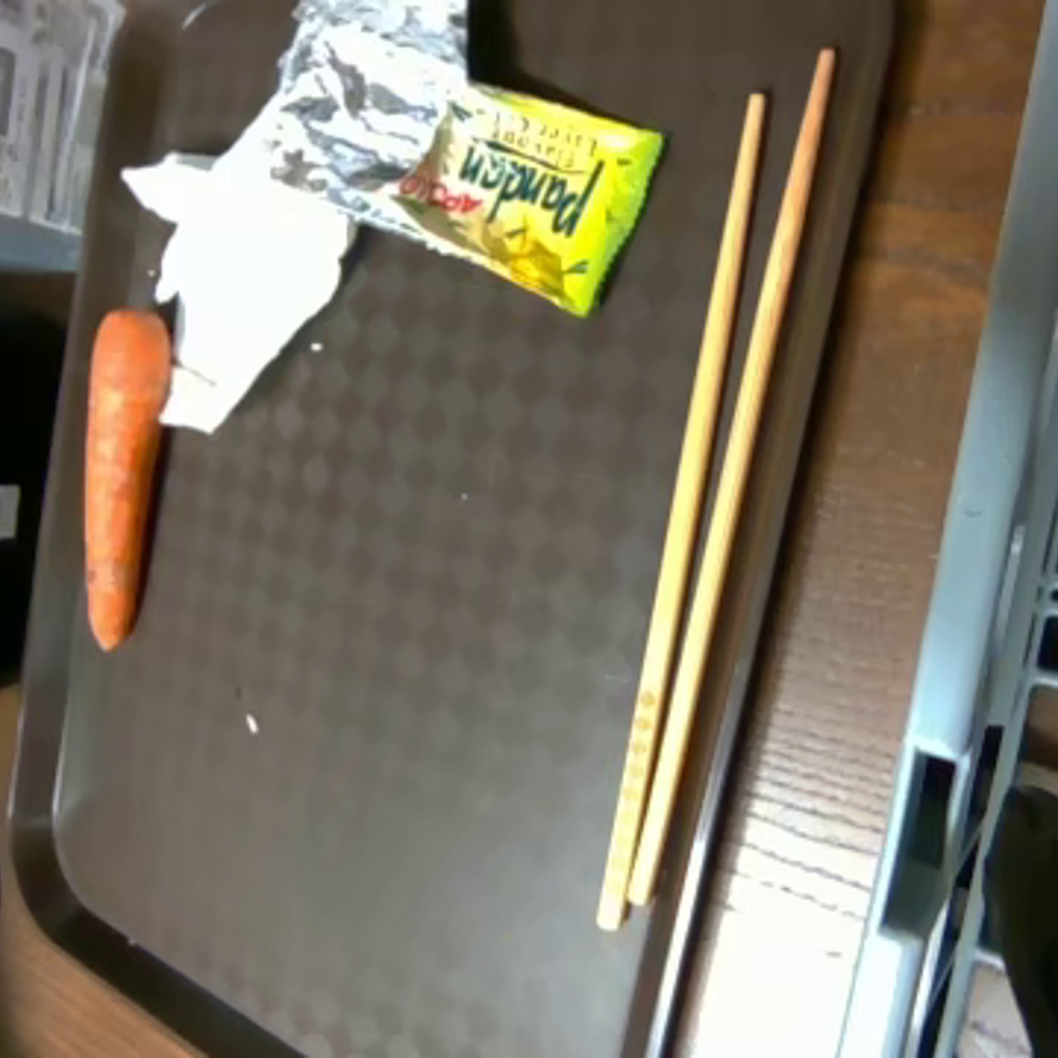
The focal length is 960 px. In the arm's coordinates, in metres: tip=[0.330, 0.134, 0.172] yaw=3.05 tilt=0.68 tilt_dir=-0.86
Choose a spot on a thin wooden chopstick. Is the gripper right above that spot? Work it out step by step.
Thin wooden chopstick: at (777, 289)
Spot straight below the gripper: (852, 672)
Offset right in the image ≈ -0.016 m
Offset up in the image ≈ 0.102 m
Image right, in the arm's axes = (cos(yaw), sin(yaw)) = (cos(3.05), sin(3.05)) = (-0.996, 0.091)
Image up, in the arm's axes = (-sin(yaw), cos(yaw)) = (-0.091, -0.996)
Move = offset right * image right + offset up * image up = -0.016 * (-0.996, 0.091) + 0.102 * (-0.091, -0.996) = (0.007, -0.103) m
New position = tip + move = (0.330, 0.134) + (0.007, -0.103) = (0.337, 0.031) m
Length of the move = sqrt(0.007^2 + (-0.103)^2) = 0.103 m
Lined up (within 0.02 m)? 0.103 >= 0.02, so no
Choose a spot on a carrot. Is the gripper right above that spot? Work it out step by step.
Carrot: at (130, 386)
Spot straight below the gripper: (852, 672)
Offset right in the image ≈ -0.256 m
Offset up in the image ≈ 0.094 m
Image right, in the arm's axes = (cos(yaw), sin(yaw)) = (cos(3.05), sin(3.05)) = (-0.996, 0.091)
Image up, in the arm's axes = (-sin(yaw), cos(yaw)) = (-0.091, -0.996)
Move = offset right * image right + offset up * image up = -0.256 * (-0.996, 0.091) + 0.094 * (-0.091, -0.996) = (0.246, -0.117) m
New position = tip + move = (0.330, 0.134) + (0.246, -0.117) = (0.576, 0.017) m
Length of the move = sqrt(0.246^2 + (-0.117)^2) = 0.272 m
Lined up (within 0.02 m)? 0.272 >= 0.02, so no
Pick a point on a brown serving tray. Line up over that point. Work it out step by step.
Brown serving tray: at (318, 777)
Spot straight below the gripper: (852, 672)
Offset right in the image ≈ -0.181 m
Offset up in the image ≈ -0.049 m
Image right, in the arm's axes = (cos(yaw), sin(yaw)) = (cos(3.05), sin(3.05)) = (-0.996, 0.091)
Image up, in the arm's axes = (-sin(yaw), cos(yaw)) = (-0.091, -0.996)
Move = offset right * image right + offset up * image up = -0.181 * (-0.996, 0.091) + (-0.049) * (-0.091, -0.996) = (0.185, 0.032) m
New position = tip + move = (0.330, 0.134) + (0.185, 0.032) = (0.515, 0.166) m
Length of the move = sqrt(0.185^2 + 0.032^2) = 0.188 m
Lined up before the move (within 0.02 m)? 0.188 >= 0.02, so no
